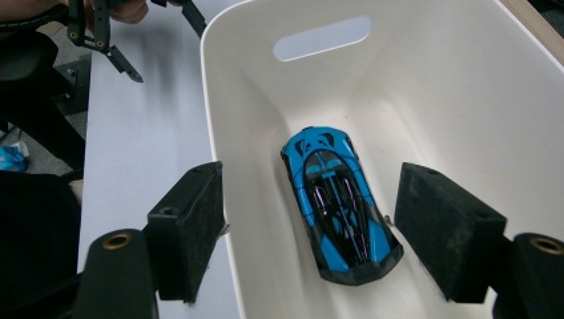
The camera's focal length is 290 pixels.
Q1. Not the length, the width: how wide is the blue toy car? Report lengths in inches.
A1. 2.4

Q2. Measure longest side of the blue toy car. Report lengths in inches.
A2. 5.8

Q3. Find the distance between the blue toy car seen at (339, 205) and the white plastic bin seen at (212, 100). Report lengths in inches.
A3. 5.4

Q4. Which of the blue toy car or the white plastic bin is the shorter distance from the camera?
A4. white plastic bin

